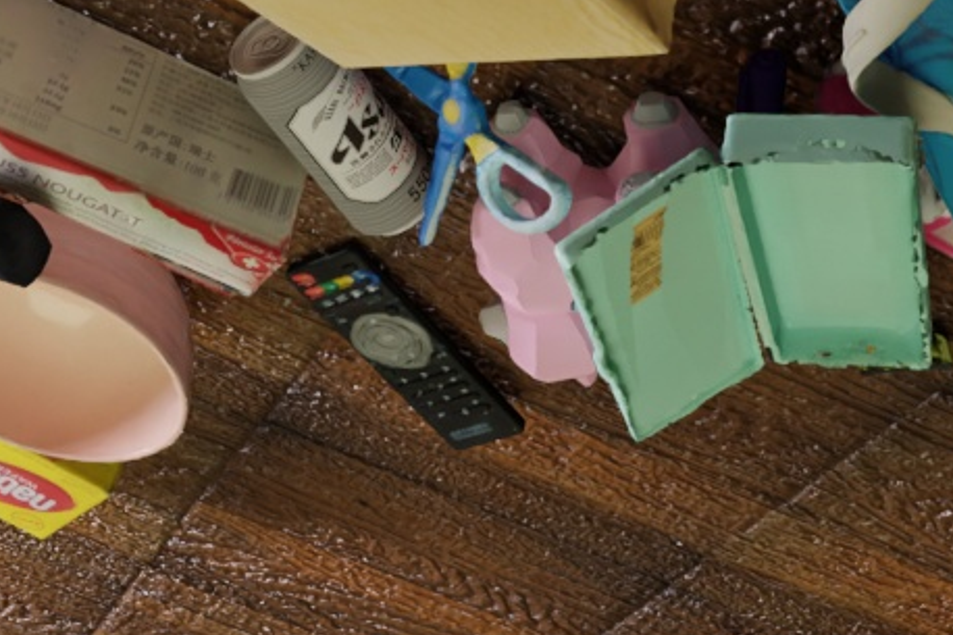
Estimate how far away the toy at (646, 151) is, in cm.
80.3
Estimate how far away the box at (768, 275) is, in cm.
73.1
